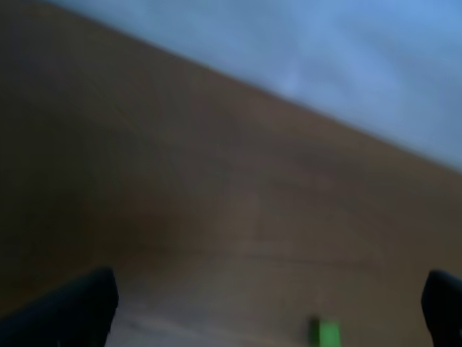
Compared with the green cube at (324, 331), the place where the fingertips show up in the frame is higher.
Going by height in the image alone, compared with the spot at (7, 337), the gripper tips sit higher.
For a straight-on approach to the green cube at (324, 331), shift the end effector 2.3in right and 10.5in down.
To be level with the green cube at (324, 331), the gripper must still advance 7.3in.
